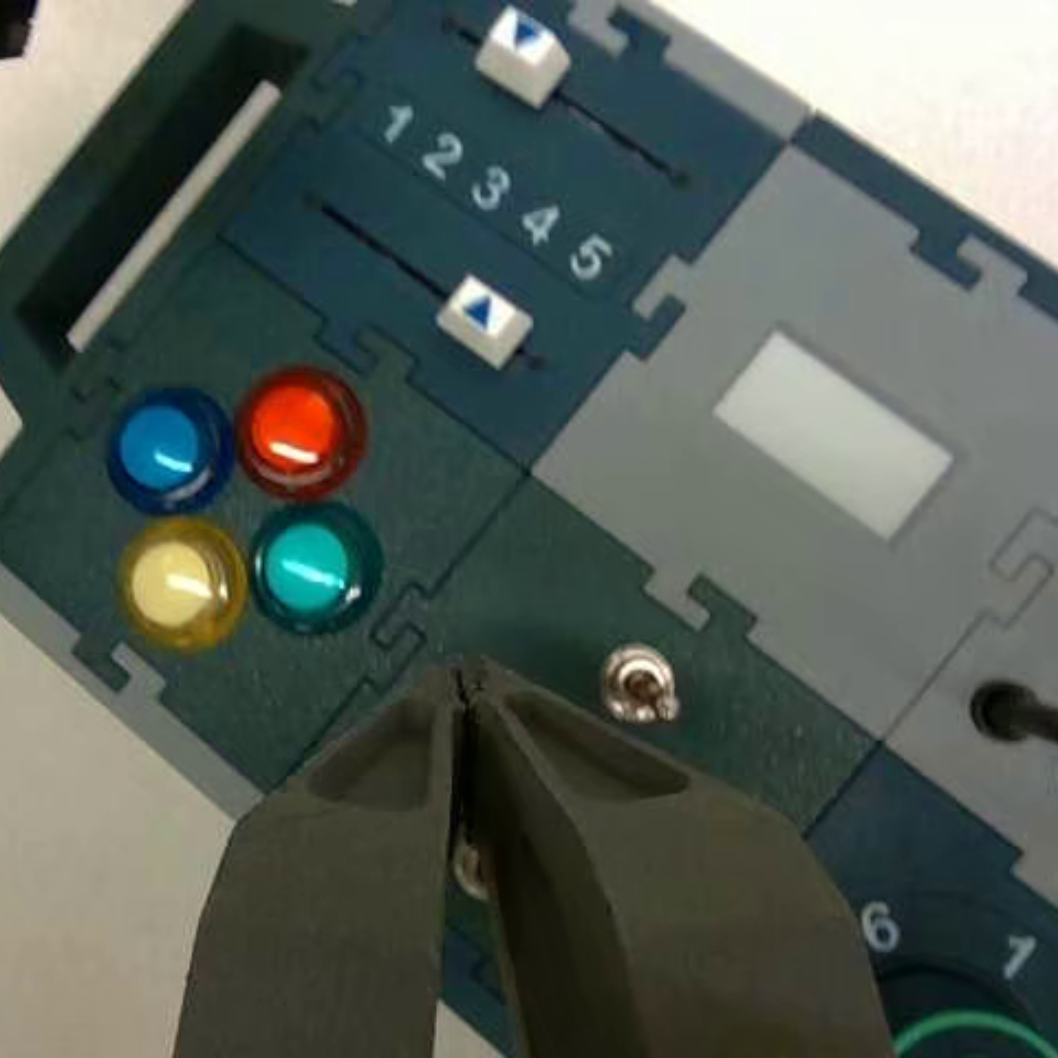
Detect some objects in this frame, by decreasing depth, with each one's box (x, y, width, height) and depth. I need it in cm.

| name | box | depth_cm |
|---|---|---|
| blue push button | [108, 388, 123, 128] | 23.0 |
| yellow push button | [119, 518, 128, 132] | 22.8 |
| red push button | [238, 368, 128, 130] | 22.6 |
| green push button | [262, 522, 91, 95] | 22.3 |

